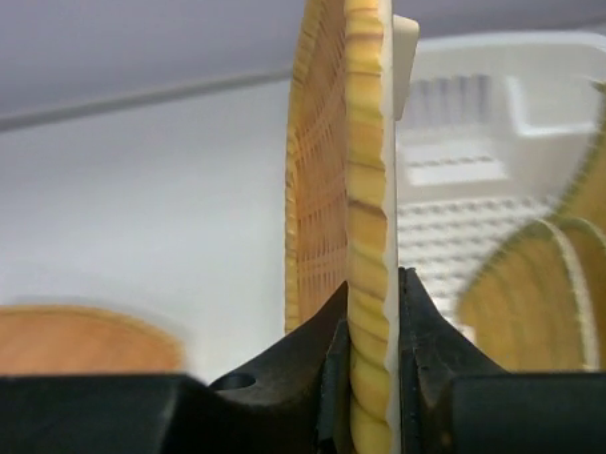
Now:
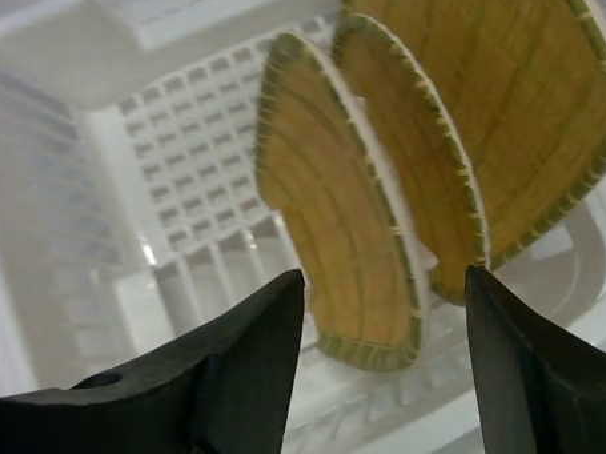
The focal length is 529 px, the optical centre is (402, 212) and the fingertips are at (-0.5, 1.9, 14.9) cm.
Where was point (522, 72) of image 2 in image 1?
out of view
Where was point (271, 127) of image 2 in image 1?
[494, 269]
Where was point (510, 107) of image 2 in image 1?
out of view
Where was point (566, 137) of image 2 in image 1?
out of view
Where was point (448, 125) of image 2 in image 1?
out of view
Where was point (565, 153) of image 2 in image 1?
out of view
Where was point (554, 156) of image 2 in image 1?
out of view
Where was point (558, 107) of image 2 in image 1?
out of view
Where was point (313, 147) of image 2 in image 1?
[519, 293]
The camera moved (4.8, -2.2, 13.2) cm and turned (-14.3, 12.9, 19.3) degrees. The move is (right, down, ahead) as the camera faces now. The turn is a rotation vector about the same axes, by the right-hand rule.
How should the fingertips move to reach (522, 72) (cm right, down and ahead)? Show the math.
Match in image 1: out of view, so can't triangulate
Estimated depth ≈ 24.7 cm
Right of the camera = (x − centre x) × depth / focal length = (522 − 402) × 24.7 / 529 = 5.6 cm
Down from the camera = (y − centre y) × depth / focal length = (72 − 212) × 24.7 / 529 = -6.5 cm
From the fingertips = (right, down, depth) − fingertips = (5.6, -6.5, 24.7) − (-0.5, 1.9, 14.9) = (6.1, -8.4, 9.8) cm
Would the fingertips close on that exact spot? no
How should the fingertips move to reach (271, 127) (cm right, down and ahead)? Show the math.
Match in image 1: (494, 269)
Lens distortion: small
With the camera's turn undone = (494, 269) rotated by (14.3, -12.9, -19.3) degrees = (367, 125)
Parallax in x = 367 − 271 = 96 px
Pixels from centre = 367 − 402 = -35 px
Depth = (focal length × move right − pixels from centre × move ahead) / parallax = (529 × 4.8 − (-35) × 13.2) / 96 = (2539.2 − (-462)) / 96 = 3001.2 / 96 = 31.3 cm
Right of the camera = (x − centre x) × depth / focal length = (271 − 402) × 31.3 / 529 = -7.8 cm
Down from the camera = (y − centre y) × depth / focal length = (127 − 212) × 31.3 / 529 = -5.0 cm
From the fingertips = (right, down, depth) − fingertips = (-7.8, -5.0, 31.3) − (-0.5, 1.9, 14.9) = (-7.3, -6.9, 16.4) cm
Would the fingertips close on that exact spot? no
